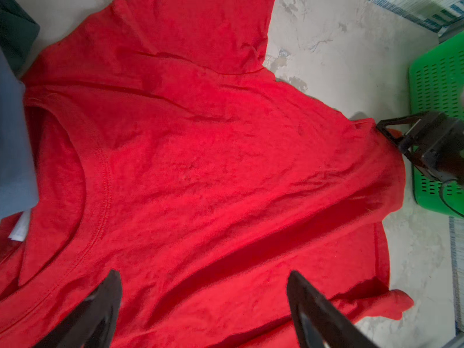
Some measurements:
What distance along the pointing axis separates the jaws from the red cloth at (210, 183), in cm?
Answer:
Roughly 14.7 cm.
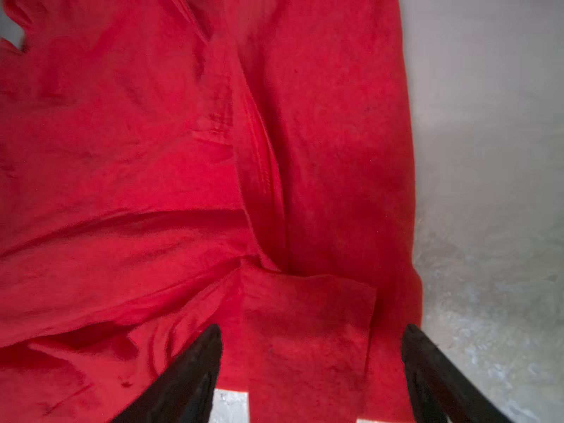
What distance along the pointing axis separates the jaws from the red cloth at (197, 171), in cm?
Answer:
Roughly 10.8 cm.
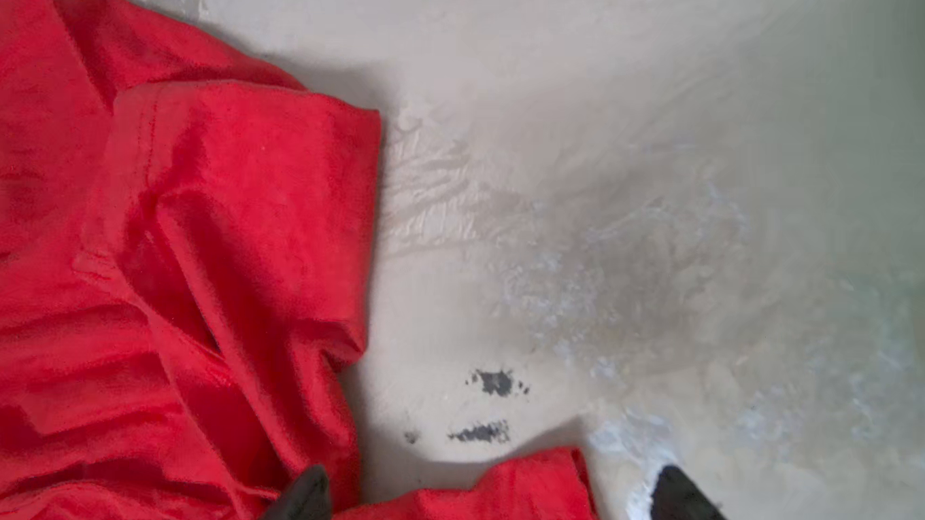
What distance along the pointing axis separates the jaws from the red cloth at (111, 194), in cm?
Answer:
Roughly 11.8 cm.
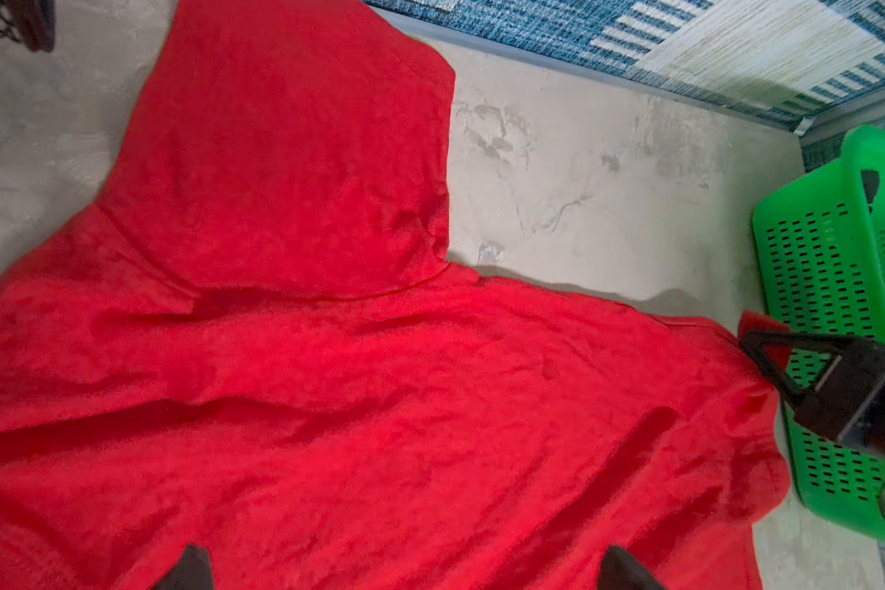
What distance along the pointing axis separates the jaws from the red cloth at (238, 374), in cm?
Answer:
Roughly 12.9 cm.
